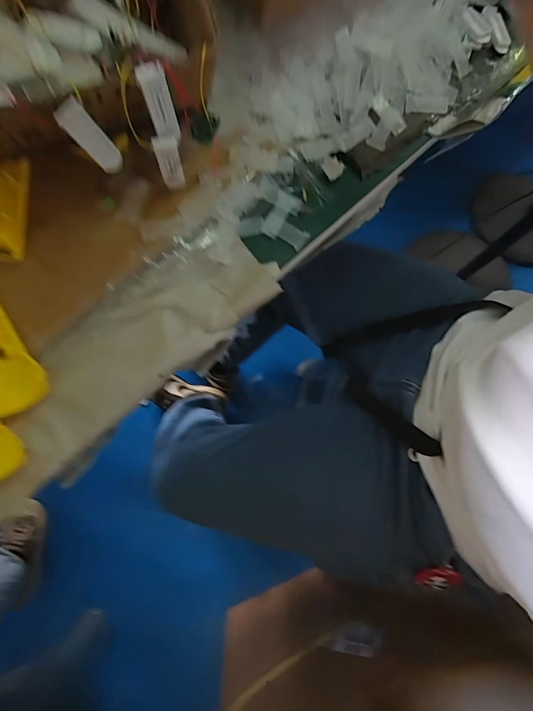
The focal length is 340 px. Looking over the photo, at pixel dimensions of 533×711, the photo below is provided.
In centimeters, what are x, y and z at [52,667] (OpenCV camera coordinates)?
(-50.9, 73.3, 85.1)

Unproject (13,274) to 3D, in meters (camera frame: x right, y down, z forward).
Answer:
(-0.239, -0.077, 0.311)

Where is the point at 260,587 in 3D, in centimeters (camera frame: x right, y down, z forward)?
(-2.4, 75.8, 118.7)

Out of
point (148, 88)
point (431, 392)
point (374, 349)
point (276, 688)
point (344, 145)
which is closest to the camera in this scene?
point (148, 88)

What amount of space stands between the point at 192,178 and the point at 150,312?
0.145 metres

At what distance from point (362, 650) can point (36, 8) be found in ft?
2.822

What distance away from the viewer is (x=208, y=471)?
19.12 inches

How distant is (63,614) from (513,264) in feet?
5.672

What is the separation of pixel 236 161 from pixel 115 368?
0.238 m

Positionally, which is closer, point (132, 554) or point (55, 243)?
point (55, 243)

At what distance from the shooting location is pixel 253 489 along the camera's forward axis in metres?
0.474

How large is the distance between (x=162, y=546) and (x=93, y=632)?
0.262 meters

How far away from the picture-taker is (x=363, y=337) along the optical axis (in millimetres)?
530

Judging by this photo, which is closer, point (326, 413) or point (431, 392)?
point (431, 392)

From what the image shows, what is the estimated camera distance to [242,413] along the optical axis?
1.012 metres

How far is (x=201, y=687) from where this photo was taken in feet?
3.175

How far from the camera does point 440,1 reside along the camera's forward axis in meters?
0.381

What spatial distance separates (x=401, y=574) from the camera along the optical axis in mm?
431

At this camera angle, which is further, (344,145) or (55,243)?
(344,145)

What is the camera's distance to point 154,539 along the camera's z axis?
3.743 ft

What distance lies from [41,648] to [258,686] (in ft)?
2.026

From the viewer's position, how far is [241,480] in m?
0.481

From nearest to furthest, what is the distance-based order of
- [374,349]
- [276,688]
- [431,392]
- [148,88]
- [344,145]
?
[148,88]
[344,145]
[431,392]
[374,349]
[276,688]
